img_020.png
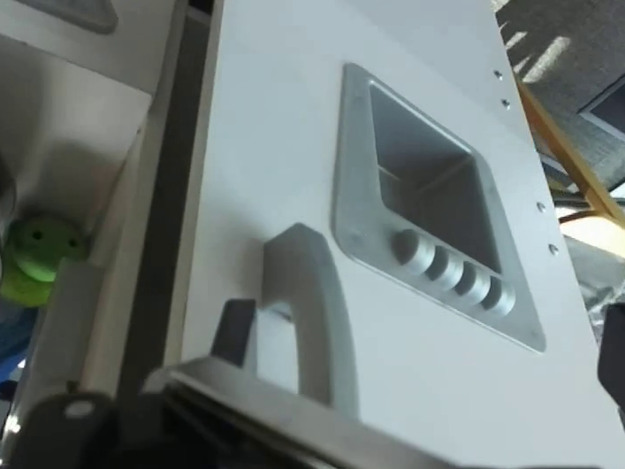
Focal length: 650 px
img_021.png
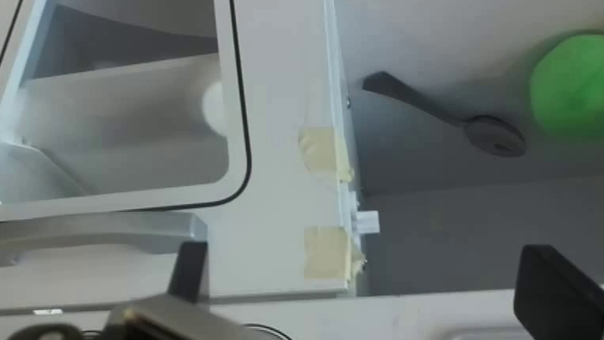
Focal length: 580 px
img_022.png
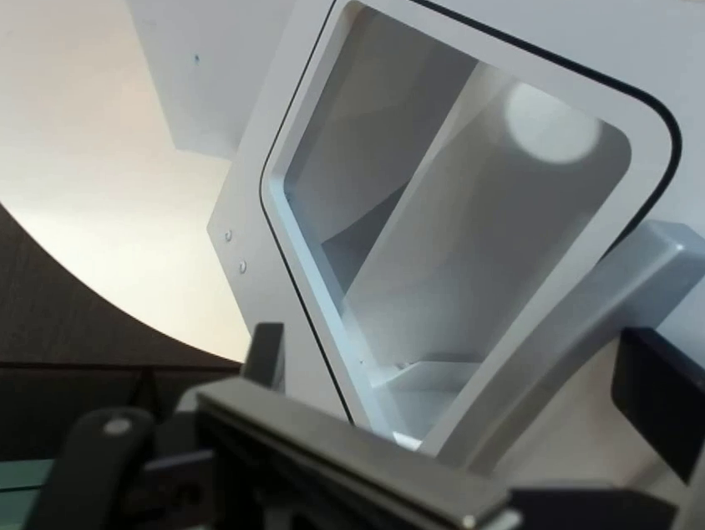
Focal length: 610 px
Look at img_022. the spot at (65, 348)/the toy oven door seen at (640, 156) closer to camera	the toy oven door seen at (640, 156)
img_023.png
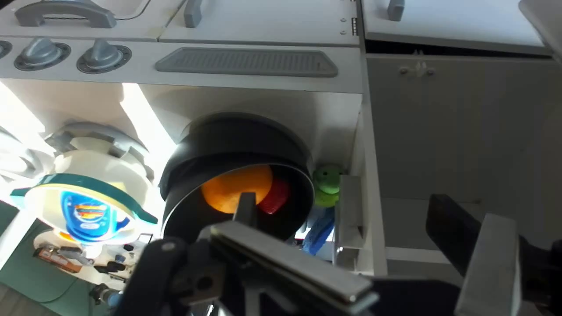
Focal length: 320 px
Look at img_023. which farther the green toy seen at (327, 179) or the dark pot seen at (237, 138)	the green toy
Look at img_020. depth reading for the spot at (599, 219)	147.9 centimetres
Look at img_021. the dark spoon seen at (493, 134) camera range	45.4 centimetres
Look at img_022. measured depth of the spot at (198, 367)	165.1 centimetres
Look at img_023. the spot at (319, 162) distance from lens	39.0 centimetres
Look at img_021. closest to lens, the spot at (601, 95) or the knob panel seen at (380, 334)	the knob panel seen at (380, 334)
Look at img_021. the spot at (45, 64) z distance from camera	36.9 centimetres
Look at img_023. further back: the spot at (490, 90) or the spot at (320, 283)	the spot at (490, 90)
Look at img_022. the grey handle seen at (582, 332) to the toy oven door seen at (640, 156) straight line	5.4 centimetres
